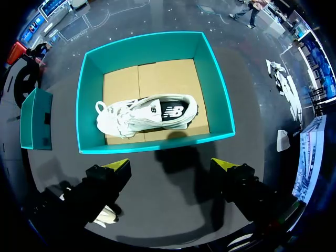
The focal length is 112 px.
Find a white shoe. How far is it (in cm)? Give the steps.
Position in the image: (147, 113)
Edges: (145, 98), (149, 129)
Size in the image = √((149 − 145)² + (129 − 98)²) = 31 px
Actual size ≈ 7.5 cm
Depth = focal length × actual size ÷ size in the image = 112 × 7.5 ÷ 31 = 27.1 cm
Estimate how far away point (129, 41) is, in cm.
24.5
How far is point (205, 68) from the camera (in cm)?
29.5
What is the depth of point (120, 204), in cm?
30.6
